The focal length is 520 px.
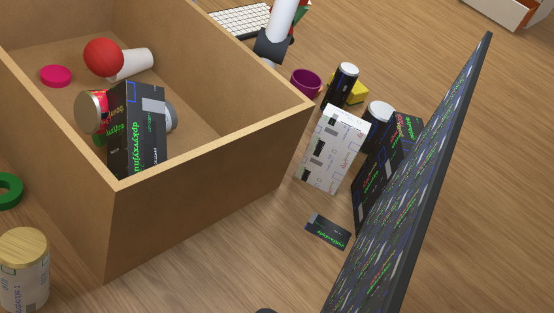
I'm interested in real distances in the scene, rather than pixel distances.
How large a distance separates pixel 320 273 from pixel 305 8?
0.69 metres

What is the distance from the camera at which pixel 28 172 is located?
844 mm

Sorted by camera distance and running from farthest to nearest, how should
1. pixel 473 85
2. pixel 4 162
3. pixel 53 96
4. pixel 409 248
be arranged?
pixel 53 96, pixel 4 162, pixel 473 85, pixel 409 248

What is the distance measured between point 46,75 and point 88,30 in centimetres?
20.4

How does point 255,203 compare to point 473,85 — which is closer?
point 473,85

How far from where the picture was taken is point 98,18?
1.21 meters

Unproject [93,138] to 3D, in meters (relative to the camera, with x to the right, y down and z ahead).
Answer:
(-0.336, -0.033, 0.954)

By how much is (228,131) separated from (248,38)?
435 millimetres

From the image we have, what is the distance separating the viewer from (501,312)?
992 mm

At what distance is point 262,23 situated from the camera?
1.48 metres

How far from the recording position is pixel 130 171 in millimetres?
786

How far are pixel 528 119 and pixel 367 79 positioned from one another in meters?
0.53

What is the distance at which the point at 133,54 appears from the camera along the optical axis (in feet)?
3.68

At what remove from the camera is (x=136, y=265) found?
82.6 centimetres

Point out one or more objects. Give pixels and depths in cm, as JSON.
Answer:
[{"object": "can", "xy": [24, 269], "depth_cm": 65.2}, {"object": "card", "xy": [328, 231], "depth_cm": 100.6}, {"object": "box", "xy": [135, 128], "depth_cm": 80.9}]

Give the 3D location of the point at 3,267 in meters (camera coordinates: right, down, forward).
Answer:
(-0.340, 0.138, 0.647)

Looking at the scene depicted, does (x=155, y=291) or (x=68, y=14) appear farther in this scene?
(x=68, y=14)

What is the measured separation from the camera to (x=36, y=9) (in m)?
1.08
